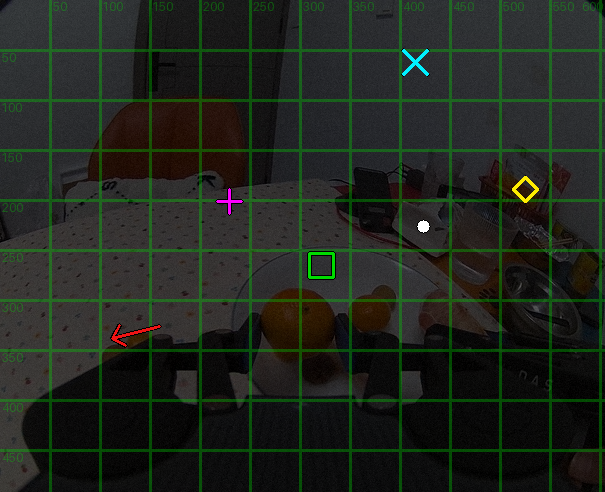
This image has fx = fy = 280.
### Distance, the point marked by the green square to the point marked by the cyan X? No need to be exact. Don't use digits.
Ninety-one centimetres.

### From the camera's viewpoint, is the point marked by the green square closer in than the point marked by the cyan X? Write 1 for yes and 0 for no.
1

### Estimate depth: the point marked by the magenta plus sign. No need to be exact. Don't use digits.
Forty-seven centimetres.

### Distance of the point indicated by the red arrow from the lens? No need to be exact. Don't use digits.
Twenty-one centimetres.

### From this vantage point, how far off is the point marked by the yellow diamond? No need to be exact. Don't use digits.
Fifty-three centimetres.

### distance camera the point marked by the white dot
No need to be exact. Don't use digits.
Thirty-eight centimetres.

